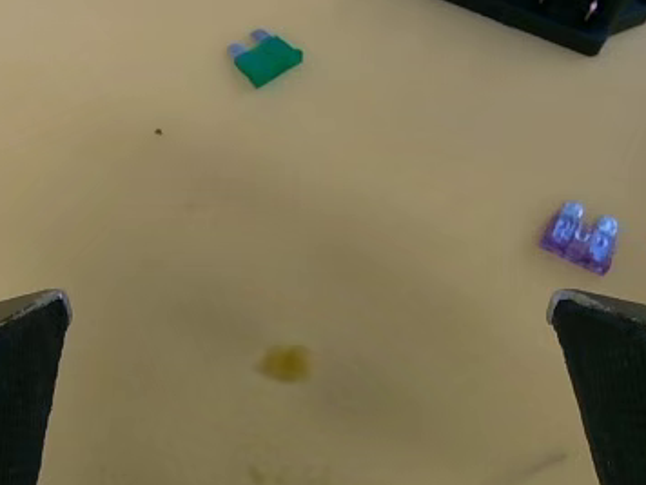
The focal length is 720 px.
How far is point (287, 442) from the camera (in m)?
0.157
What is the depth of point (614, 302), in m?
0.093
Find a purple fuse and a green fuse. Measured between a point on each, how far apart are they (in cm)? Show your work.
Purple fuse: pixel (581, 244), depth: about 18.2 cm
Green fuse: pixel (271, 57), depth: about 21.3 cm
Gap in the image plane: about 9.6 cm
Depth gap = 21.3 - 18.2 = 3.1 cm
Straight-line distance = sqrt(gap in the image plane^2 + depth gap^2) = sqrt(9.6^2 + 3.1^2) = 10.1 cm
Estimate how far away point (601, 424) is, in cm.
9.0
